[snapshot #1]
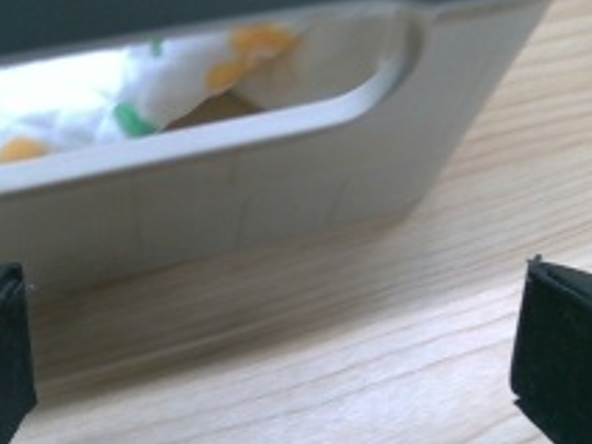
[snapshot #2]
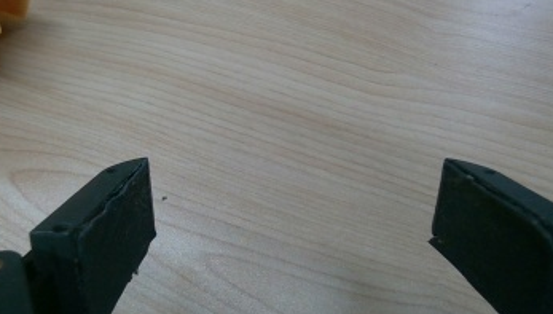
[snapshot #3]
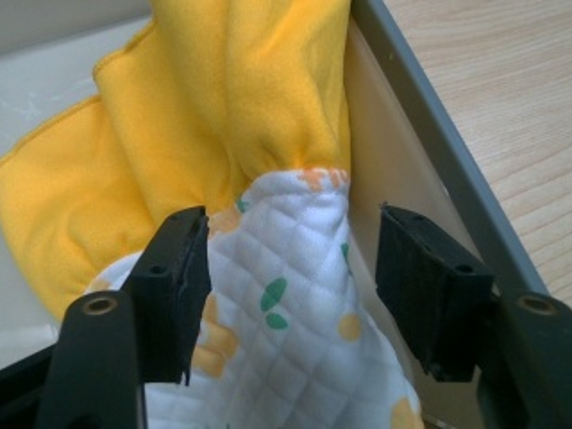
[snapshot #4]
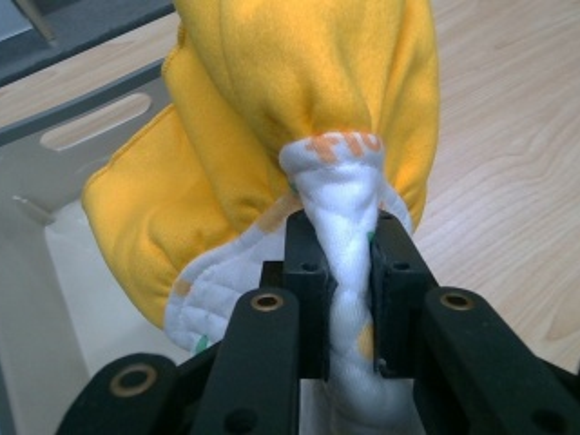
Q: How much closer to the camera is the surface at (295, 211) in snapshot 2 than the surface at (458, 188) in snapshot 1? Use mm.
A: 47 millimeters.
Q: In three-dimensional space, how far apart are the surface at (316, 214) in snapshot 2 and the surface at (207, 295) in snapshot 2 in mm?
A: 51 millimeters.
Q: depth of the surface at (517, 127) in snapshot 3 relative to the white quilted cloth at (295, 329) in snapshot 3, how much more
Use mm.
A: 124 millimeters.
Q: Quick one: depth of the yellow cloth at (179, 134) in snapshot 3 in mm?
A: 134 millimeters.
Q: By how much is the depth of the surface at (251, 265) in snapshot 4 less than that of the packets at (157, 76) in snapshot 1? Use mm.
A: 23 millimeters.
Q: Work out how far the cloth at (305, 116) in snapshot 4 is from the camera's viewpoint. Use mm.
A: 83 millimeters.
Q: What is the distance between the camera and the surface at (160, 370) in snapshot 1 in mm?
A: 137 millimeters.
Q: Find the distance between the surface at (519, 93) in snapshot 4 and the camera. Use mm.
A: 366 millimeters.
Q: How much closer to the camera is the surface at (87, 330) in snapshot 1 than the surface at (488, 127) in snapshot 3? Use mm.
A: 83 millimeters.
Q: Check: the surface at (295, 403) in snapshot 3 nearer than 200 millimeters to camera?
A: Yes.
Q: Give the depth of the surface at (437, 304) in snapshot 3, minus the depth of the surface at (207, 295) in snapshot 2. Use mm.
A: -42 millimeters.
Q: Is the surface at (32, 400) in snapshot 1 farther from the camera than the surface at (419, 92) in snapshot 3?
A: No.
